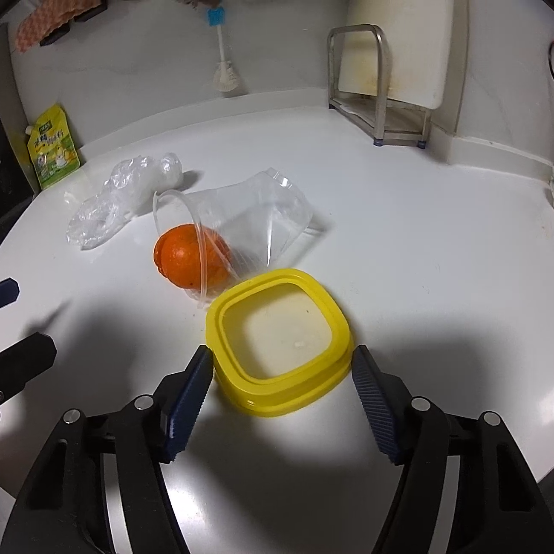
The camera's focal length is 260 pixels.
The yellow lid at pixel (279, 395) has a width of 6.6cm.
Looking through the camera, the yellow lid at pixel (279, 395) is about 10.5cm away.
